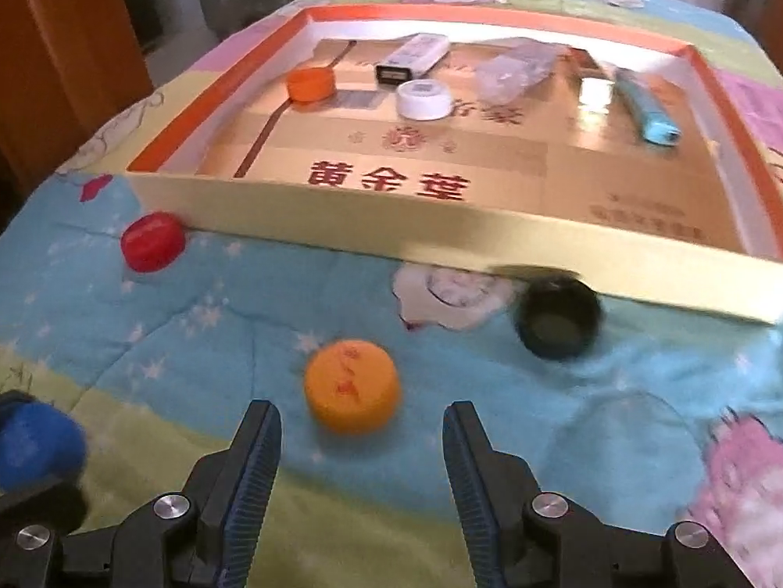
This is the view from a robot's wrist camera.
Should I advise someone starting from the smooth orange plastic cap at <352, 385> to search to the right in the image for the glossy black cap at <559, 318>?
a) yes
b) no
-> a) yes
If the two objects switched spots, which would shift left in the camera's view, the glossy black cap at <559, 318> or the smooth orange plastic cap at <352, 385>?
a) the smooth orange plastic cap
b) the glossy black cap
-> b) the glossy black cap
